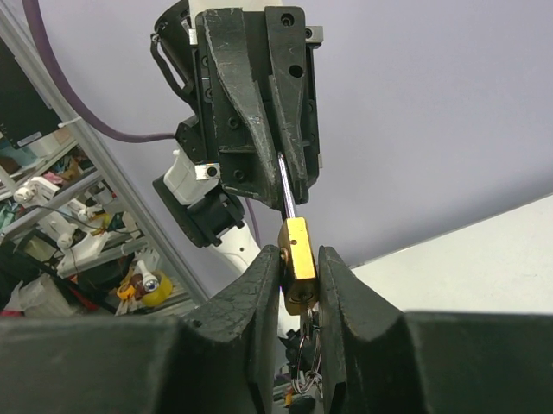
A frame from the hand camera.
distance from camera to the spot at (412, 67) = 27.7in
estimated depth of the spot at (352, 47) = 26.7in
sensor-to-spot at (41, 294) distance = 90.4in
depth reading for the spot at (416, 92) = 28.6in
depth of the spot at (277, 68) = 7.7in
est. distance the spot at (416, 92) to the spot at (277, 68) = 24.5in
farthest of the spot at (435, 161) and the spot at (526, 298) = the spot at (435, 161)
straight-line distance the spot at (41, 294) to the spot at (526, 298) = 98.0in
